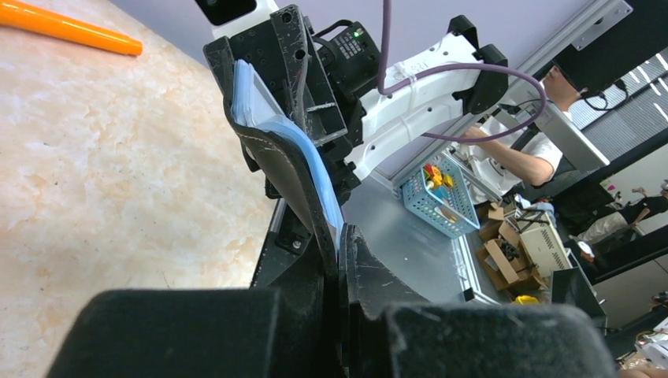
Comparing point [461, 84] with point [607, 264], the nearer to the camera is point [461, 84].
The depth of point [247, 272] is 48.4 cm.
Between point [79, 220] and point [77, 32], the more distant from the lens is point [77, 32].
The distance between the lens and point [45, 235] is 35.4 cm.
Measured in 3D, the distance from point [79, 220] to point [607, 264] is 475.3 cm.
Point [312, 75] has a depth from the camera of 26.1 cm.
